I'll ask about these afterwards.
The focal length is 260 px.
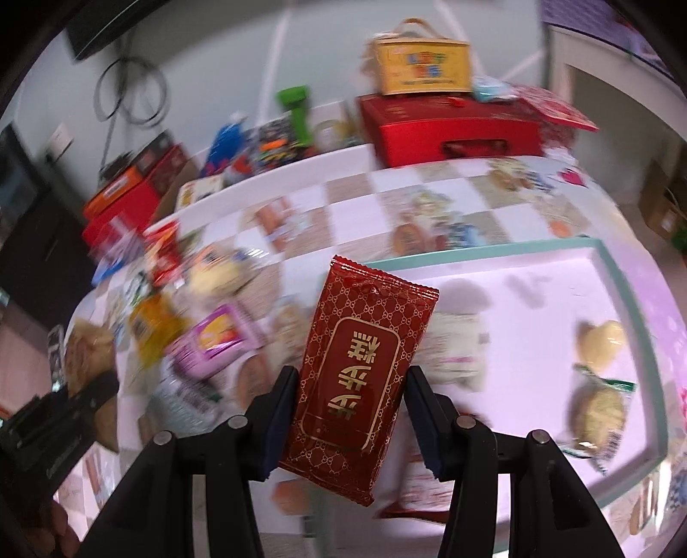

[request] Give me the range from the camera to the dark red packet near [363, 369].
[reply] 116 mm.
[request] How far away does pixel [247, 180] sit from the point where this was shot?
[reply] 341 mm.
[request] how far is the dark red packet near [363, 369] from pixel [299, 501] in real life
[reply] 136 mm.
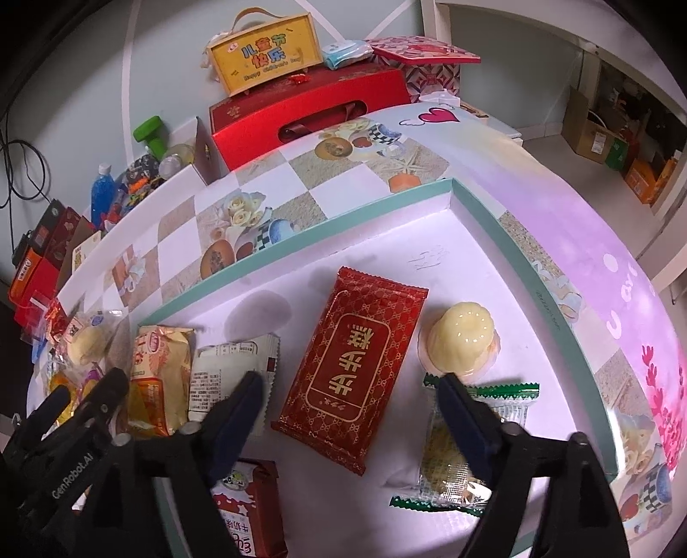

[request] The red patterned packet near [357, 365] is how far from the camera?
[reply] 145 mm.
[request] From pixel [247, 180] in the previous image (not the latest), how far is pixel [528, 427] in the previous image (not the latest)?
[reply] 439 mm.
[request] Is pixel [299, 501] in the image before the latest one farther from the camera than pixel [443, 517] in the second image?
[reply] Yes.
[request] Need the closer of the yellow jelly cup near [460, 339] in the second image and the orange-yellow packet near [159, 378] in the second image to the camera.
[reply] The yellow jelly cup.
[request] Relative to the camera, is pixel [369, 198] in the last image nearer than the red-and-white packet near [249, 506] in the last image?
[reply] No.
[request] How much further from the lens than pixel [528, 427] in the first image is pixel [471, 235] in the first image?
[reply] 107 mm.
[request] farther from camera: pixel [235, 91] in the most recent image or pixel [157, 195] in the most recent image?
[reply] Pixel [235, 91] in the most recent image.
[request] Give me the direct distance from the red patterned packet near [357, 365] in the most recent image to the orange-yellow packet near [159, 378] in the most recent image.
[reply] 134 mm.
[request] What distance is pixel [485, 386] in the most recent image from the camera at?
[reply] 133 mm.
